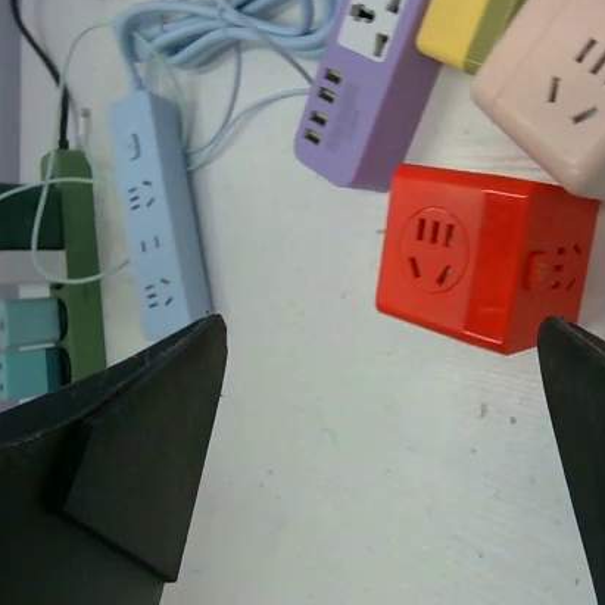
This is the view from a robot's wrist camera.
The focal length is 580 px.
Input: For a two-finger grasp, how wide is the red cube socket @ (486, 256) in centimetres? A rough figure will do.
Output: About 6 cm.
Input: What distance separates the yellow plug @ (471, 18) from the camera in centimetres? A rough figure will do.
Output: About 23 cm.
Input: Which is closest to the camera between the pink cube socket @ (604, 75) and the purple power strip @ (398, 39)?
Output: The pink cube socket.
Input: longest dimension the red cube socket @ (486, 256)
[centimetres] A rough figure will do.
Output: About 8 cm.
Input: I want to know how far the yellow plug @ (471, 18) is from the pink cube socket @ (604, 75). [centimetres] A rough figure will do.
Output: About 8 cm.
